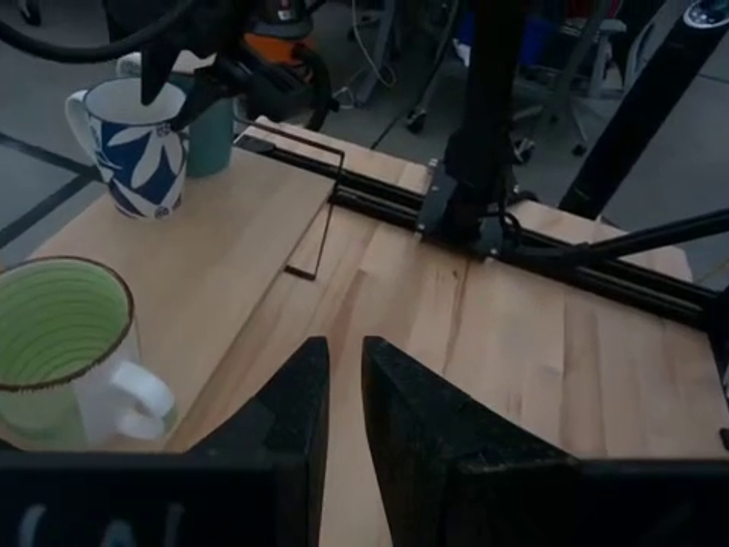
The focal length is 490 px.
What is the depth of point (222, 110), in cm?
47.9
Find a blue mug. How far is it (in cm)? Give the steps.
Pixel: (137, 151)
Endpoints: (123, 79), (132, 216)
Apparent span = √((132 - 123)² + (216 - 79)²) = 137 px
Real span ≈ 11.8 cm
Depth = focal length · real span / apparent span = 490 · 11.8 / 137 = 42.2 cm
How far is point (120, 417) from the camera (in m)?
0.283
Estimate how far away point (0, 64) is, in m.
2.618
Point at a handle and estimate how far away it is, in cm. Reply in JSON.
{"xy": [157, 423], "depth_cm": 27.2}
